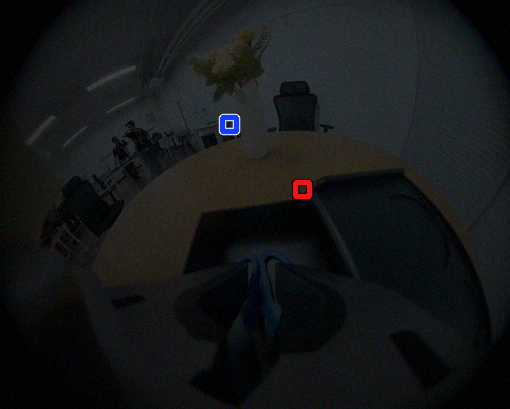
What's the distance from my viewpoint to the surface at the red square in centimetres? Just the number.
21.3
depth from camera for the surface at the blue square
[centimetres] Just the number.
163.9
